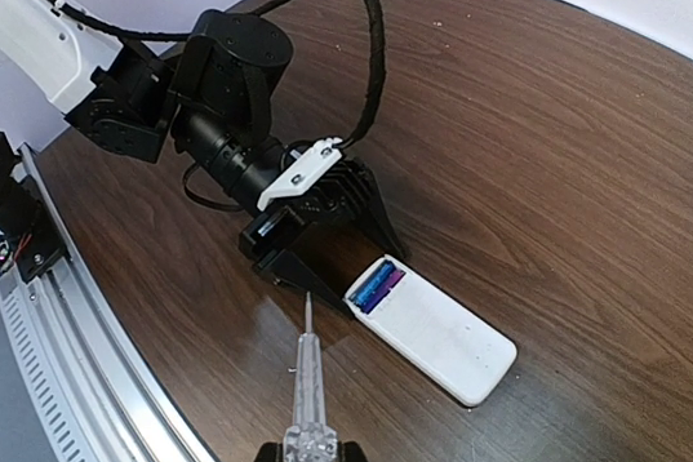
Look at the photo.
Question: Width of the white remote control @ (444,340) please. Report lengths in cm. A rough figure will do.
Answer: 5 centimeters, roughly.

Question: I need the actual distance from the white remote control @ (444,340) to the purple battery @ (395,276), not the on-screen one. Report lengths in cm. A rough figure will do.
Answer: ~6 centimeters

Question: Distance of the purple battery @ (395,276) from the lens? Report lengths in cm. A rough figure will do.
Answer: Maybe 33 centimeters.

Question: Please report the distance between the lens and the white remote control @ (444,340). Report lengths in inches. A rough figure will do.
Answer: Close to 11 inches.

